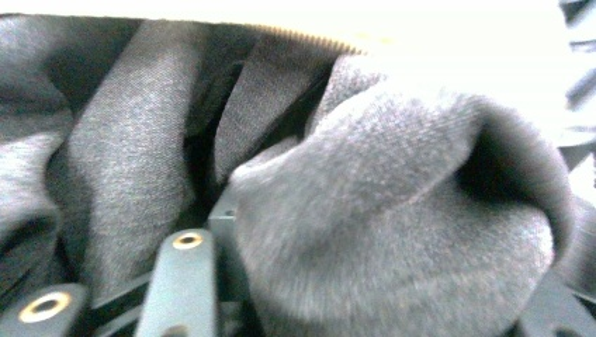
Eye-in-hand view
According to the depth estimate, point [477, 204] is 3 in from the camera.
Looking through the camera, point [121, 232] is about 4 in away.
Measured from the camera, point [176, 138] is 4 in away.
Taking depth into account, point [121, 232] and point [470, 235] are 4 in apart.
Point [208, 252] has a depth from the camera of 3 in.
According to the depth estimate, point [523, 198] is 3 in from the camera.
